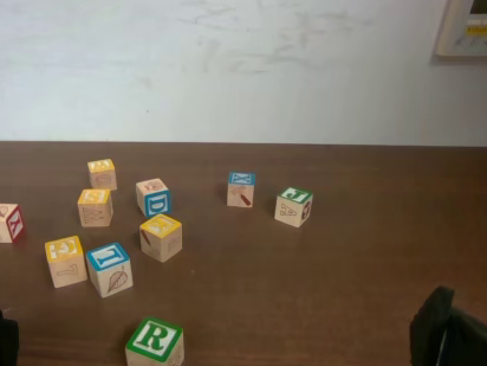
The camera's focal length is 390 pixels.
Query: Going from the bottom of the image toward the top, which do you get to later: the block @ [155, 348] or the cube @ [160, 231]?
Result: The cube
Query: Which side of the block @ [155, 348] do I nudge, left or right, so it ends up farther from the middle of the image?
Result: Right
Query: If the block @ [155, 348] were shoved to the left across the picture, would it head toward the edge or the middle?
Result: The edge
